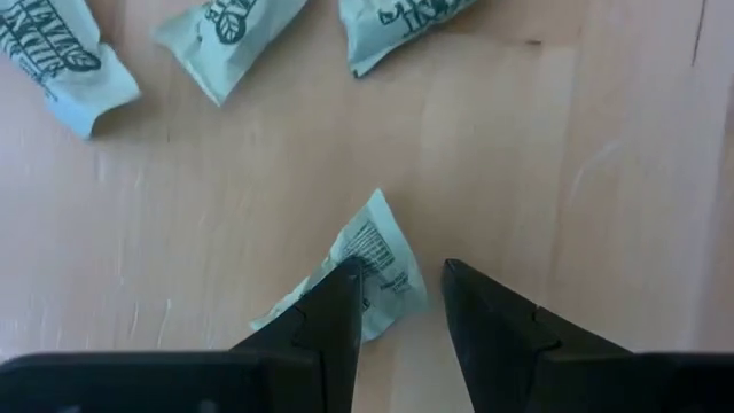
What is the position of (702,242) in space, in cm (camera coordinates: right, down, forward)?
(9.9, 1.0, 11.0)

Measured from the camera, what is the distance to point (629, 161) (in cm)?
10.8

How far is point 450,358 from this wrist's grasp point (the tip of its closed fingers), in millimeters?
30

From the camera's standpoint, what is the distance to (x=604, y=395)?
0.04m

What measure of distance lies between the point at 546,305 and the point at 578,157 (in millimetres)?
45

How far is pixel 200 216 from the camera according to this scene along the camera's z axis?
0.357 ft

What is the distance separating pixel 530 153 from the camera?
0.354ft

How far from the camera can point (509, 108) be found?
0.11 m

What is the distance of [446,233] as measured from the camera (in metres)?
0.11

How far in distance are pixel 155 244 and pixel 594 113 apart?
0.14m

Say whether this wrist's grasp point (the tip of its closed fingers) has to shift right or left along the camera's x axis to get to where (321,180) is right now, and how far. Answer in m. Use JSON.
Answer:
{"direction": "left", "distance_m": 0.024}

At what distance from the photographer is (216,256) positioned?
11.0 cm

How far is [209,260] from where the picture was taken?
0.11 m

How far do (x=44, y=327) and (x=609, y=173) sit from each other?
0.17 metres

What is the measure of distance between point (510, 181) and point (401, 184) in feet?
0.10

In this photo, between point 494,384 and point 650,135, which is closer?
point 494,384

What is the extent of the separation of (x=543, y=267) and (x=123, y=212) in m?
0.13

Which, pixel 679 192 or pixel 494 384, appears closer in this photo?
pixel 494 384

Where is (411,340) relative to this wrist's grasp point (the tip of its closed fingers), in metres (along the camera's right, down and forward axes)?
(0.002, 0.020, 0.002)

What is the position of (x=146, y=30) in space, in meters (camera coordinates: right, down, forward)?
(-0.064, -0.051, 0.105)

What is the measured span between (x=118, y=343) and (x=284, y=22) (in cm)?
10.6

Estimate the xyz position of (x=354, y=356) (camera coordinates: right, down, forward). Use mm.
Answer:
(-4, 35, 89)

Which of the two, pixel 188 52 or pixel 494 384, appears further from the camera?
pixel 188 52

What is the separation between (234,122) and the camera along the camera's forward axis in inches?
4.21

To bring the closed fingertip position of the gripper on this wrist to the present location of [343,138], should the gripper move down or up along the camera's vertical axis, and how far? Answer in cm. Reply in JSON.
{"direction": "up", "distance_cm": 4.0}
